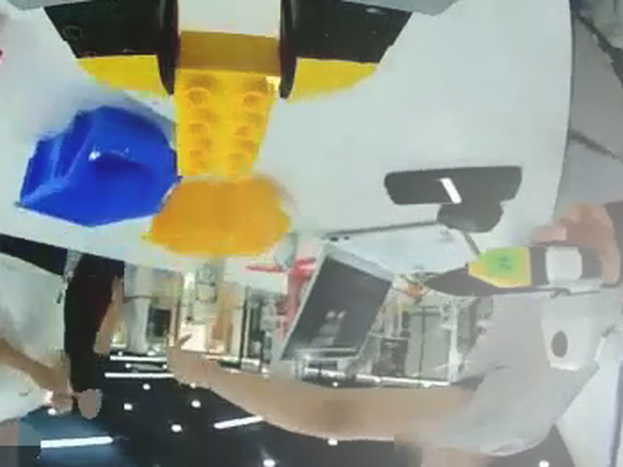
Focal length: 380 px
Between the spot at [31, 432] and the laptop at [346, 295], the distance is 131.2 cm.
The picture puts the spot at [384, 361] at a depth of 511.8 cm.
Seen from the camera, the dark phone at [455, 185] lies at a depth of 41.8 cm.
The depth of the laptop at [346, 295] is 79.6 cm.
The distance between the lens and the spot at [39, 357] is 103.9 cm.
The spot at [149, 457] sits 331.0 cm from the camera.
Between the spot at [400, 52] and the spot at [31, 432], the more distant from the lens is the spot at [31, 432].
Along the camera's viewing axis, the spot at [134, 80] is 8.8 cm out.
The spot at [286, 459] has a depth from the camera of 395.8 cm.
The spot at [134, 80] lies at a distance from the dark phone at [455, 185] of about 39.5 cm.
